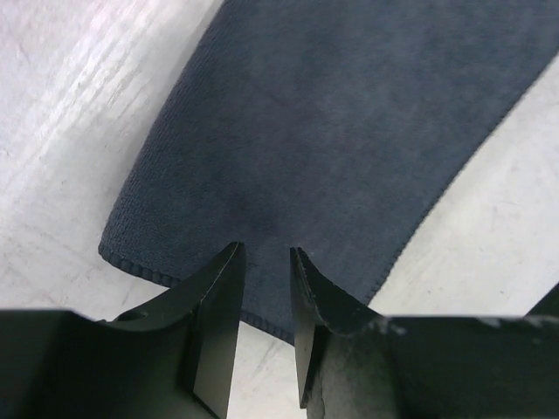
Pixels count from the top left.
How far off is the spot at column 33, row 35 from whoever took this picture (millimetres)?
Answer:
119 mm
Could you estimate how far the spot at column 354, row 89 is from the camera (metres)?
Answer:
0.154 m
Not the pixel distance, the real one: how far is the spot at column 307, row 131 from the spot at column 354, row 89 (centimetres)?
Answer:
2.8 cm
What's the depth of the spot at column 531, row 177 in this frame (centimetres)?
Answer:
21.0 cm
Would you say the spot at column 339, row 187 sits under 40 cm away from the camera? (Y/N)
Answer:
Y
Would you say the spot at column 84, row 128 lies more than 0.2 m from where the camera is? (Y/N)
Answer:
N
